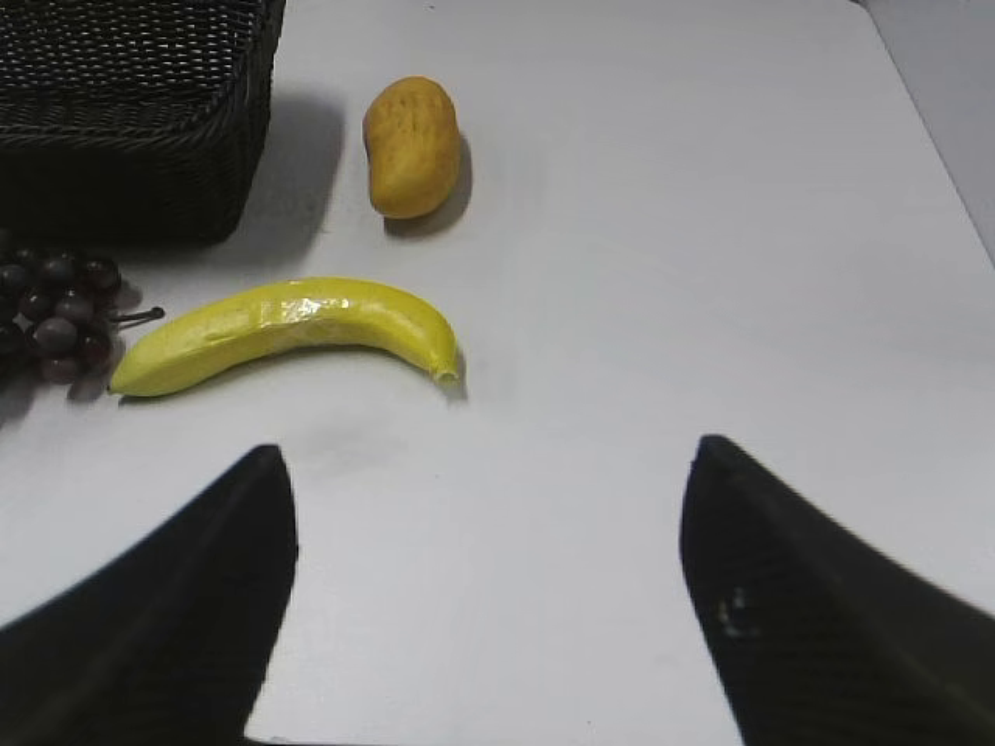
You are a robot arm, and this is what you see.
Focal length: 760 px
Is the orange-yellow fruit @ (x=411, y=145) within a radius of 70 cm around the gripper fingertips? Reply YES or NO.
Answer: YES
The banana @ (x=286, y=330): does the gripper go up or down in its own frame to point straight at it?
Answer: down
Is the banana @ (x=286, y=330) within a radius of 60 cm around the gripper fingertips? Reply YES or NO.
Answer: YES
